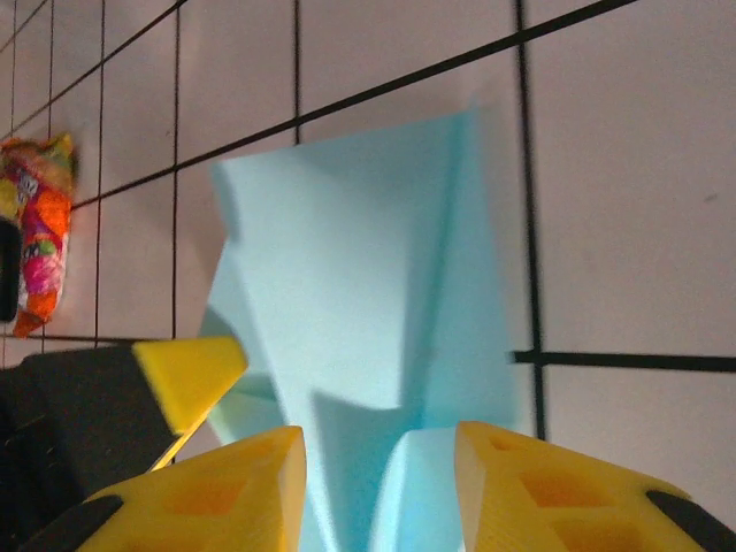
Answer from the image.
Is the colourful snack packet at pixel (39, 169) inside 6.8 inches of the manipulator's finger tips?
Answer:
No.
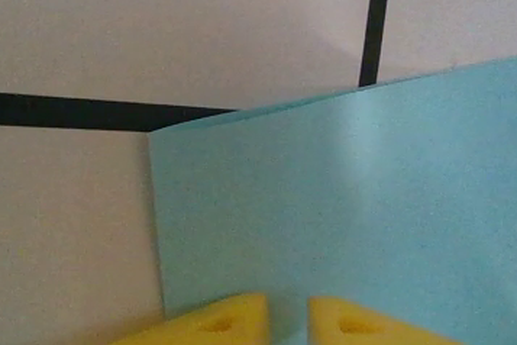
Is the paper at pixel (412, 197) inside 0.6 inches of the manipulator's finger tips?
Answer:
No.
